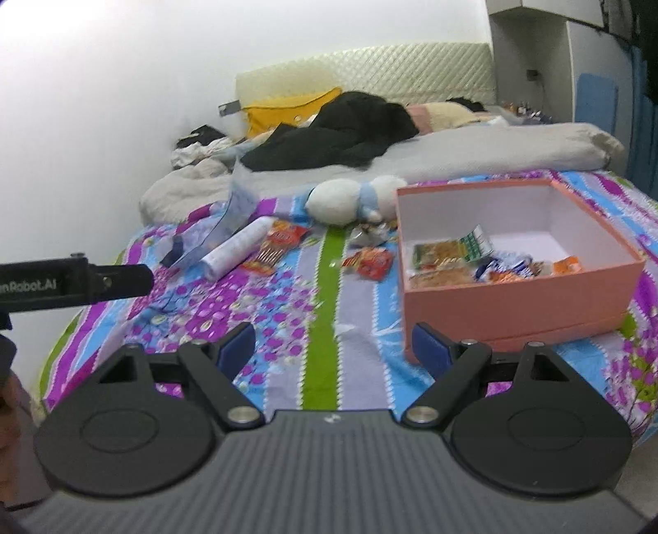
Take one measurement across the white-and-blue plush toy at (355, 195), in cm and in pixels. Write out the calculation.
Real size ~ 8.7 cm
Edge pixels: (355, 181), (357, 220)
Size in the image = sqrt((357 - 355)**2 + (220 - 181)**2) = 39 px
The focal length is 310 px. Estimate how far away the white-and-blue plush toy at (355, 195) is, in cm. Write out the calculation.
Distance from the camera = focal length * real size / size in the image = 310 * 8.7 / 39 = 69.2 cm
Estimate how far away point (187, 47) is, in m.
1.722
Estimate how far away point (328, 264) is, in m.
0.585
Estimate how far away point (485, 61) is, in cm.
162.8
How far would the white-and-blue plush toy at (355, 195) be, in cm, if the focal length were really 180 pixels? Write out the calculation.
Distance from the camera = focal length * real size / size in the image = 180 * 8.7 / 39 = 40.2 cm
